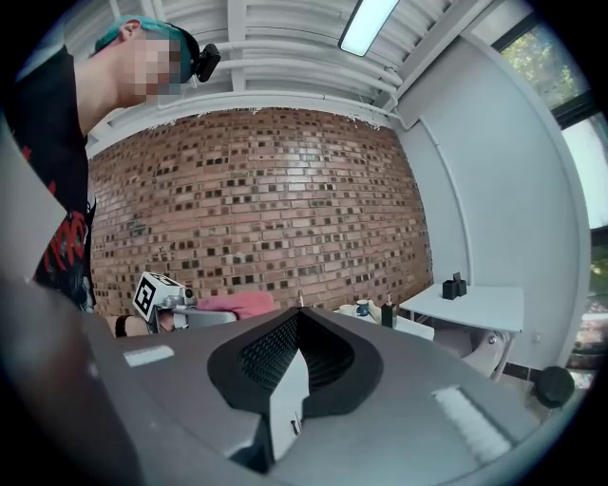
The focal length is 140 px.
**Question:** How far off is the spot at pixel x=387, y=161 from whoever took this picture in inches? Return JSON.
**Answer:** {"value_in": 45.3}

**Question:** How far is the spot at pixel x=387, y=161 away from the spot at pixel x=427, y=170 in inches? Return JSON.
**Answer:** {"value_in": 17.0}

**Question:** What distance is the spot at pixel x=181, y=156 from the camera at in inches? Return JSON.
**Answer:** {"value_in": 30.5}

**Question:** Tell me the distance between the camera and the spot at pixel x=316, y=207. In inches, please. Return JSON.
**Answer:** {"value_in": 36.8}

**Question:** what depth is the spot at pixel x=406, y=130 at
In inches, please. Return JSON.
**Answer:** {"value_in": 44.8}

**Question:** Compared with the spot at pixel x=427, y=170, is the spot at pixel x=292, y=192 closer to the camera? Return JSON.
**Answer:** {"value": true}

